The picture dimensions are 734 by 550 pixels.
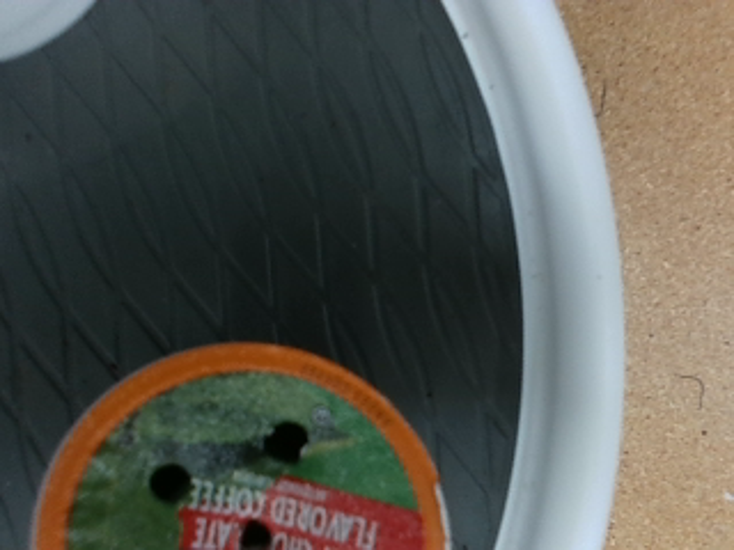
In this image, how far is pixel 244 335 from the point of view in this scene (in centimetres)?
13.1

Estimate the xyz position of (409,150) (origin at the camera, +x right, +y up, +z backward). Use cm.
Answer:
(0.6, 2.3, -13.2)

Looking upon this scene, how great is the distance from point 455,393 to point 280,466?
2.01 inches

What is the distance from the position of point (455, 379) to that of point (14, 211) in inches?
3.42

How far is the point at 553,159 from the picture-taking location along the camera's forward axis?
0.408 feet

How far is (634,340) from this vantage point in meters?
0.31

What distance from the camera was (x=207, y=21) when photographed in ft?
0.43

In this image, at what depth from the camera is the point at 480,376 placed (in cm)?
13.2

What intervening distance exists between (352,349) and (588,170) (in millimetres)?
53

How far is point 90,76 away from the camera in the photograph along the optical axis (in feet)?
0.43

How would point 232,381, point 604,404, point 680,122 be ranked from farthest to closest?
point 680,122, point 604,404, point 232,381

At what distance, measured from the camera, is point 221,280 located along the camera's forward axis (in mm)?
131

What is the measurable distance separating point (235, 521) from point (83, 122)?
8.1cm

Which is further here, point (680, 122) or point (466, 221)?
point (680, 122)

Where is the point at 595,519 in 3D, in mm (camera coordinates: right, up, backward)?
(37, -42, -121)

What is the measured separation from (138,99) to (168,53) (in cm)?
1.0

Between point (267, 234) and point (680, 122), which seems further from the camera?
point (680, 122)

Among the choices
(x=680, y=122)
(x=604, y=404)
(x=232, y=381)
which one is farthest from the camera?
(x=680, y=122)

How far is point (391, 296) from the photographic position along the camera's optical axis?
132mm

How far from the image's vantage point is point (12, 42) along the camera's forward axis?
124 millimetres

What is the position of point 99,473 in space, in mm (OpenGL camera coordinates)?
(-34, -24, -86)

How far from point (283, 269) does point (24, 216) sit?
0.158ft
